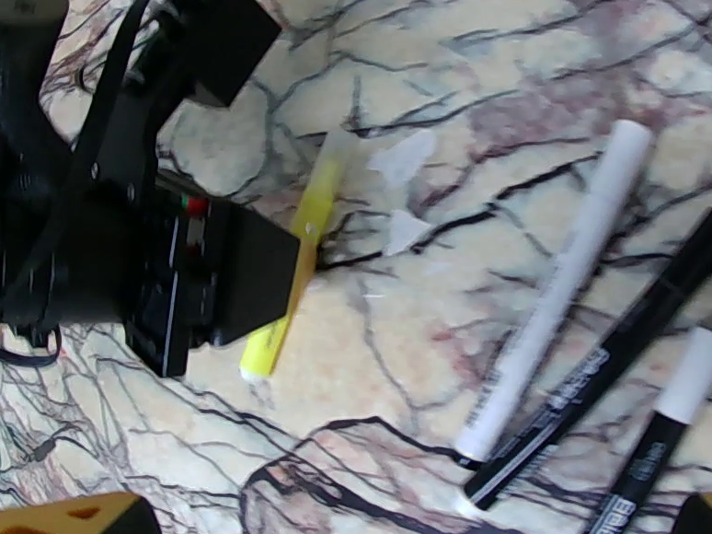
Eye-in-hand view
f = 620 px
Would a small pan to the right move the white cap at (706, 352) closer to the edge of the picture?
No.
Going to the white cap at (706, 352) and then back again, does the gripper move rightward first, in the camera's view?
Yes.
